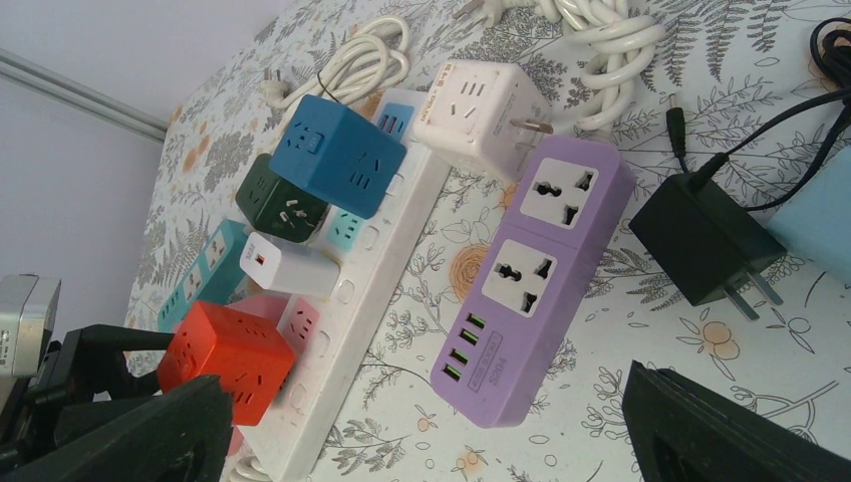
If this shot were printed on clear film and looked at from the front, would the blue cube at (338, 158) appear on the right or left of the black adapter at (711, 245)? Return JSON.
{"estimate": "left"}
To tow the white power strip toward the nearer side edge of the picture, do you pull it right? Return JSON.
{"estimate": "no"}
If a cord tied at the lens exactly reached the white power strip, would it be too short for the black adapter? Return JSON.
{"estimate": "no"}
Copying the photo's arrangement of the white power strip and the black adapter onto a shelf, which side would the black adapter occupy, right or left? Return JSON.
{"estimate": "right"}
Were the blue cube at (338, 158) moved across to the gripper's other side, would it appear right of the gripper in the image? Return JSON.
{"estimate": "yes"}
Which would a tape measure from the camera show a smaller reading for, the blue cube at (338, 158) or the black adapter? Return JSON.
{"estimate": "the black adapter"}
